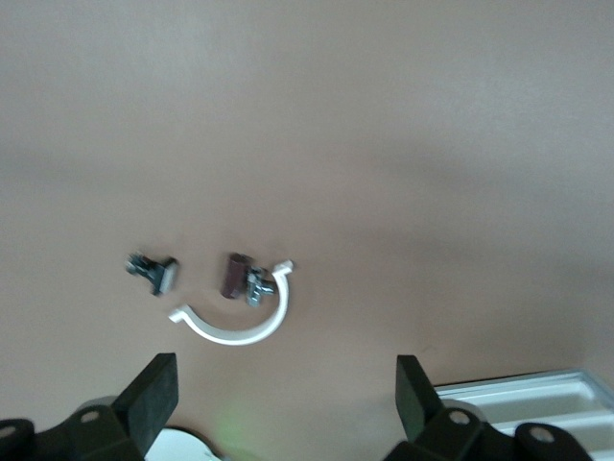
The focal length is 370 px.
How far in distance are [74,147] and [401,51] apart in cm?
43.1

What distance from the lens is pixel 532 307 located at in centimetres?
58.4

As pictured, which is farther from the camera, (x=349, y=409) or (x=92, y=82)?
(x=349, y=409)

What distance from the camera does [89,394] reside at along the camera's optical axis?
2.035 feet

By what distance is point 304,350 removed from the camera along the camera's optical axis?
0.599 metres

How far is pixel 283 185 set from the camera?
503 millimetres

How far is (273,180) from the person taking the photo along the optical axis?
1.639ft

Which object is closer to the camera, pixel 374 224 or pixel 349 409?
pixel 374 224

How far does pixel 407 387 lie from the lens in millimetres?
135

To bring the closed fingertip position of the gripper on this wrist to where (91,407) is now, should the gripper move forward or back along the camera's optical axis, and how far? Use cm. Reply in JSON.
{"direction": "back", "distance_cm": 5.8}

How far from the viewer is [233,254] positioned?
0.535m

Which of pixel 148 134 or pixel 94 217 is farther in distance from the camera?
pixel 94 217

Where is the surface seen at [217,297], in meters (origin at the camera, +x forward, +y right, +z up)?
(0.562, -0.140, -0.095)

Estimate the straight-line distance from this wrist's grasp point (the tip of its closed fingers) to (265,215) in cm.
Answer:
36.7

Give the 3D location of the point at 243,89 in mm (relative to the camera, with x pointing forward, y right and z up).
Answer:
(458, -83, 179)

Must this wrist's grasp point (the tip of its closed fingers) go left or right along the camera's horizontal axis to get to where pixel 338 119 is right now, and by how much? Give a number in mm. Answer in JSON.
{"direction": "right", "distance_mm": 46}

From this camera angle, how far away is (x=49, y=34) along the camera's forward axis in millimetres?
432

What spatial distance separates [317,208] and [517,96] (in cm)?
29.4

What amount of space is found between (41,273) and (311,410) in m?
0.480

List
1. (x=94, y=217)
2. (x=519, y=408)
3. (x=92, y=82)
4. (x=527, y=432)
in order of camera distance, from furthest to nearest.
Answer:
(x=519, y=408) → (x=94, y=217) → (x=92, y=82) → (x=527, y=432)

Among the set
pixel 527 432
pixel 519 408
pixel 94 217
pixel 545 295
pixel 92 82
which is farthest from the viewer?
pixel 519 408

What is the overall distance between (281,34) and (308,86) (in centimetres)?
6.7

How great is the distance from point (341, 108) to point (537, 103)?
253 mm

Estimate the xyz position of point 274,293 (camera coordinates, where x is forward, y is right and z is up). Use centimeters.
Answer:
(55.8, -5.3, -8.8)

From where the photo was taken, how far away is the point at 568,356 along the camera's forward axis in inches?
24.46

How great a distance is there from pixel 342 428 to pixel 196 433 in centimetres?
26.2

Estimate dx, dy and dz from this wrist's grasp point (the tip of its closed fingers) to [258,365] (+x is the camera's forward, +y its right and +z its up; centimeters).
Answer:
(44.4, -7.4, -15.2)
